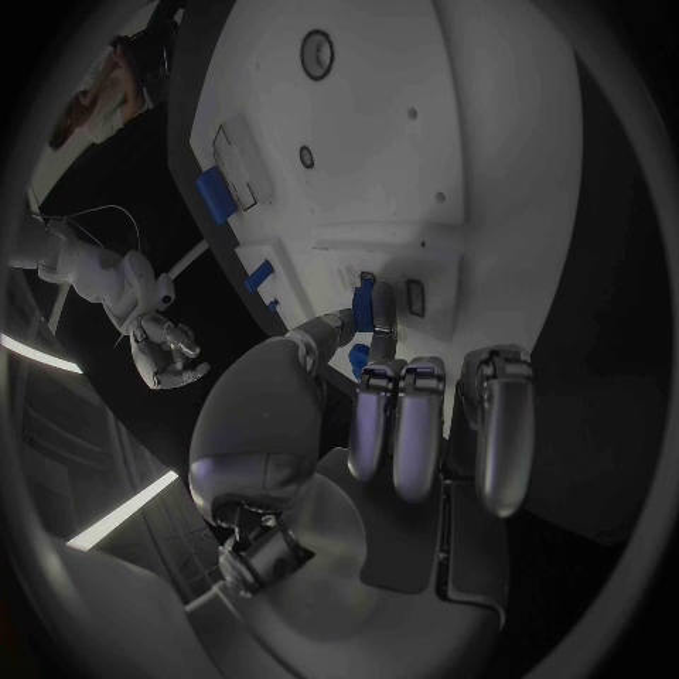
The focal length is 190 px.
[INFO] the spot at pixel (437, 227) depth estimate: 9 centimetres
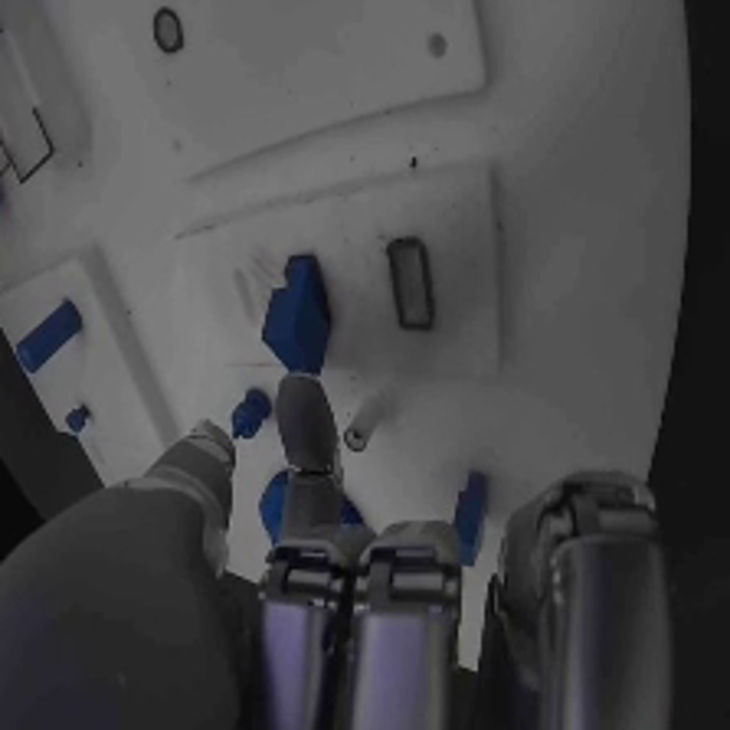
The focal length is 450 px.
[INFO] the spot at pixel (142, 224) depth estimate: 18 centimetres
